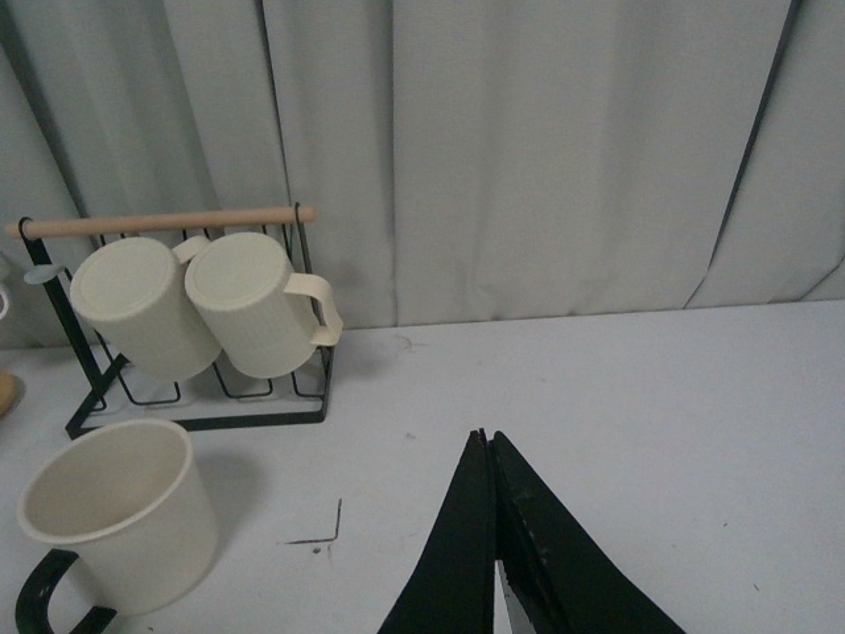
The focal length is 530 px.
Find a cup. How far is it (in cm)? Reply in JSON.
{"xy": [247, 293], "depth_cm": 37.4}
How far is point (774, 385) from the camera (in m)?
0.518
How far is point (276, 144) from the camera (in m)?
0.451
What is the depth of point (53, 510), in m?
0.311
